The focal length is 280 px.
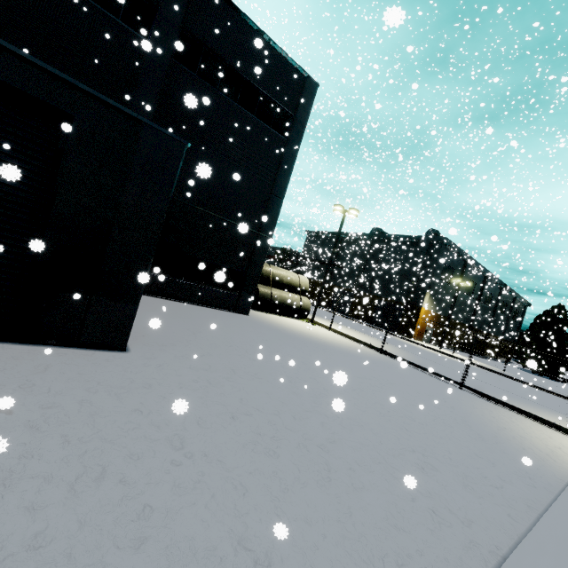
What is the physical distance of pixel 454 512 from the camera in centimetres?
439

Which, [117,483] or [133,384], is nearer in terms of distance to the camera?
[117,483]

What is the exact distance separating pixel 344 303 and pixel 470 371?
95.1 ft

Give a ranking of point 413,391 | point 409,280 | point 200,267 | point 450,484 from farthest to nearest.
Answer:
point 409,280, point 413,391, point 200,267, point 450,484

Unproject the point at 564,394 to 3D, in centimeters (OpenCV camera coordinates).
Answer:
(2840, 1117, 2872)

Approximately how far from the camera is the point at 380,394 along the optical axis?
9508mm

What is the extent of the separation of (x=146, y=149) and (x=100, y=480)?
6.00 metres

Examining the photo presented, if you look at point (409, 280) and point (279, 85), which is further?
point (409, 280)

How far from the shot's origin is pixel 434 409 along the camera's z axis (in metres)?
9.69

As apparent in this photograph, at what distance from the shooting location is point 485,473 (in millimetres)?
6059

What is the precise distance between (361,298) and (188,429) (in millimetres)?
48415

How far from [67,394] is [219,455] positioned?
8.38ft

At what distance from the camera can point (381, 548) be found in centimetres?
330

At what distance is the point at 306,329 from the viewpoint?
64.0 feet

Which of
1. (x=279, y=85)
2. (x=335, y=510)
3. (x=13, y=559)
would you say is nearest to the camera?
(x=13, y=559)

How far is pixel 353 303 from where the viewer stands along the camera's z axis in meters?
52.1

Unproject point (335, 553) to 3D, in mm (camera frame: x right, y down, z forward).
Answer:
(557, 2892, 3049)

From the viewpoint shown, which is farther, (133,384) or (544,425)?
(544,425)

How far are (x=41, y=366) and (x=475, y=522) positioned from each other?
7440 millimetres

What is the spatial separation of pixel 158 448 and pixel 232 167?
48.5 ft

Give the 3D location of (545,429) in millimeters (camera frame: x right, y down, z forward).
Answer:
(10742, 6000, 11672)

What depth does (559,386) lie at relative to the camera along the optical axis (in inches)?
1588

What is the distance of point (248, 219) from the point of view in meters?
16.9
